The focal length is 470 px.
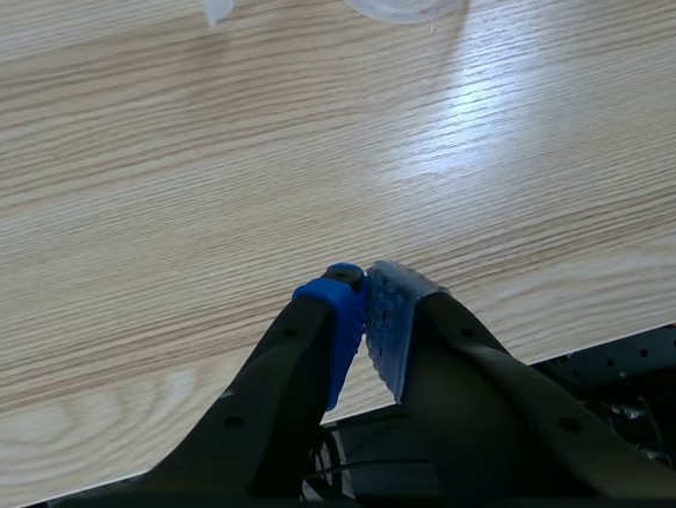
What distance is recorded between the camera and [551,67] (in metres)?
0.213

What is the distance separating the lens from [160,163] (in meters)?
0.205

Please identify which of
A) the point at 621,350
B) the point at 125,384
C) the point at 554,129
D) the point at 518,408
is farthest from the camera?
the point at 621,350

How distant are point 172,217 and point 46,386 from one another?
0.277 feet

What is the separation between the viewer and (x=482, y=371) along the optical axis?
0.079m

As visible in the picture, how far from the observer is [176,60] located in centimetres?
21.8

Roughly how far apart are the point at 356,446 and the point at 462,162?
10.75 inches

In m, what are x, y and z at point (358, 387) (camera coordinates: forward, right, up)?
(0.179, 0.008, -0.052)

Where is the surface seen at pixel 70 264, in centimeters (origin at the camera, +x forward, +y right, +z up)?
(19.4, -11.4, -0.5)

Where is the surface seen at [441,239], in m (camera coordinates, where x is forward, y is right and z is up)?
(0.194, 0.043, 0.006)

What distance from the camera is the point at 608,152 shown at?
0.663 feet

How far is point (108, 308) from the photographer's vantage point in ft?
0.619

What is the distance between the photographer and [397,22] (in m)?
0.220

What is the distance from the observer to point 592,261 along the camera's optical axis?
7.50 inches

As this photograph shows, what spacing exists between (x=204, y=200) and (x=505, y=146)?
0.437 ft

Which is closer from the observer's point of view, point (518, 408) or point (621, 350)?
point (518, 408)

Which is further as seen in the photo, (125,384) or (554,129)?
(554,129)

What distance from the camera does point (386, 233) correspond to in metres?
0.195

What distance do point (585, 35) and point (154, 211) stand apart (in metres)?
0.212

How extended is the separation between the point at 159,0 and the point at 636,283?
252 mm

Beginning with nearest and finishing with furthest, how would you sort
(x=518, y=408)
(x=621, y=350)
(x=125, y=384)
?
(x=518, y=408)
(x=125, y=384)
(x=621, y=350)

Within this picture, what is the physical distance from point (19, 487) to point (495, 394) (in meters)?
0.189
